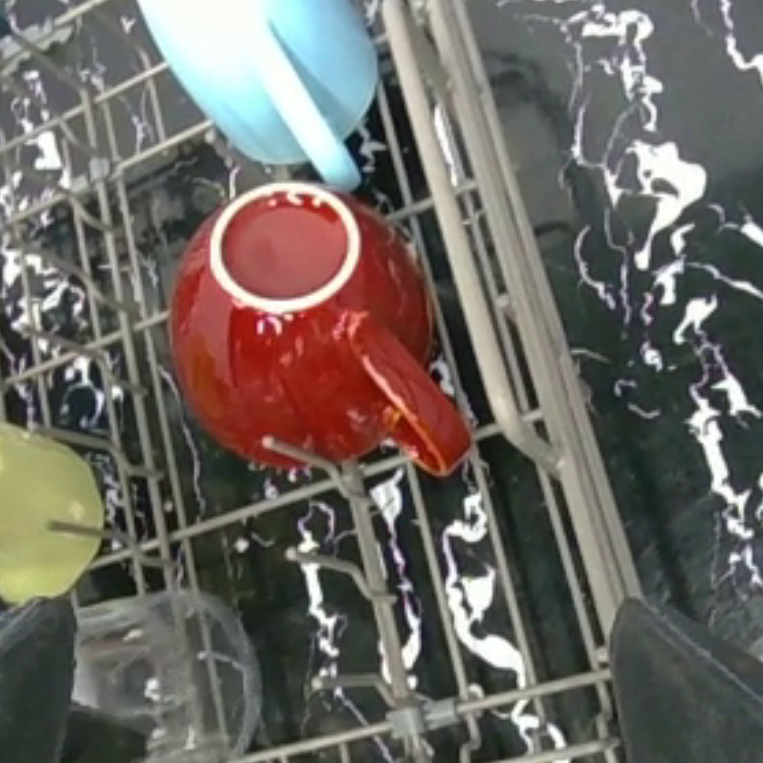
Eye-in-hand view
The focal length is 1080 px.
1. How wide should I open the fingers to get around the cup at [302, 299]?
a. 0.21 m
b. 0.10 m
b
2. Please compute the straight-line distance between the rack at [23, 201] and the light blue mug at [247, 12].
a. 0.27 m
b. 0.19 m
a
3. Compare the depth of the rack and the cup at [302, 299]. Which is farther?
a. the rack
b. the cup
a
